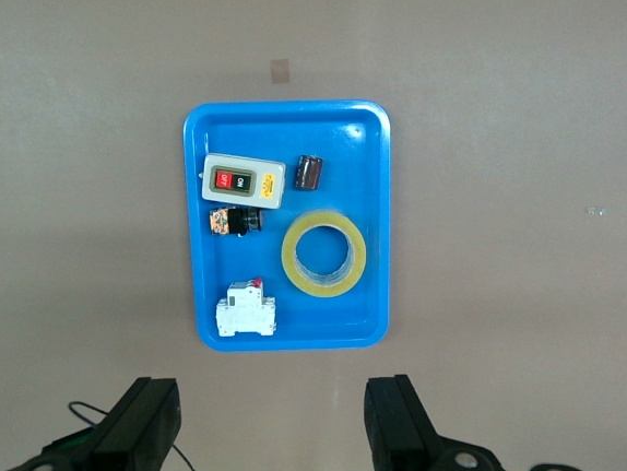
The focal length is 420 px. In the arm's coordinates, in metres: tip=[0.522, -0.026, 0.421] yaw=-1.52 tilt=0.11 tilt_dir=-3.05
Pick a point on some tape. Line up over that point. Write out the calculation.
Tape: pixel (331, 284)
Spot straight below the gripper: (289, 229)
Gap right in the image ≈ 0.052 m
Gap up in the image ≈ -0.074 m
Image right, in the arm's axes = (cos(yaw), sin(yaw)) = (cos(-1.52), sin(-1.52)) = (0.051, -0.999)
Image up, in the arm's axes = (-sin(yaw), cos(yaw)) = (0.999, 0.051)
Move = gap right × image right + gap up × image up = 0.052 × (0.051, -0.999) + (-0.074) × (0.999, 0.051) = (-0.071, -0.056) m
Goal = tip + move = (0.522, -0.026) + (-0.071, -0.056) = (0.451, -0.082) m
Distance to move = √((-0.071)² + (-0.056)²) = 0.090 m
Lined up before the move (within 0.02 m)? 0.090 ≥ 0.02, so no
